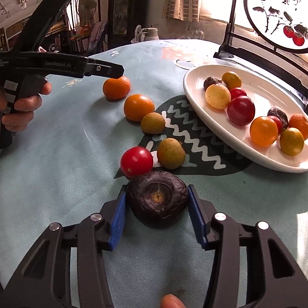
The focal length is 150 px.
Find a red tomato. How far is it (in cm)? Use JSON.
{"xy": [136, 162], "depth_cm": 12.2}
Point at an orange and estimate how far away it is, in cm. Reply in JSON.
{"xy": [138, 107], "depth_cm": 16.9}
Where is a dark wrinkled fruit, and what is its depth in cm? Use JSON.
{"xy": [158, 200], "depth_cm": 10.3}
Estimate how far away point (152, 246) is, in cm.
10.0
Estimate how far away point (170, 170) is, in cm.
14.6
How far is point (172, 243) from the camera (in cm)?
10.2
